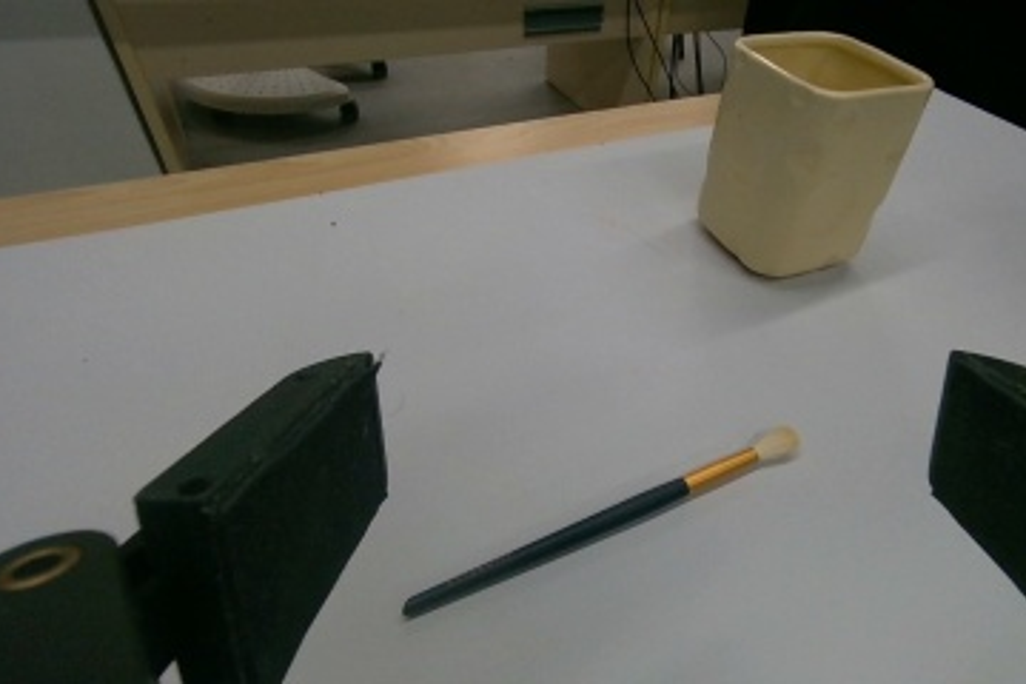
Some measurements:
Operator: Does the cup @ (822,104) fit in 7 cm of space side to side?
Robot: No.
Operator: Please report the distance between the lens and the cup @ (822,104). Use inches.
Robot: ~11.0 in.
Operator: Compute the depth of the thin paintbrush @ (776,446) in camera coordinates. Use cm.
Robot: ~25.5 cm.
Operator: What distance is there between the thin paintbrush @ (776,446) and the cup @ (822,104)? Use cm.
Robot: ~15.5 cm.
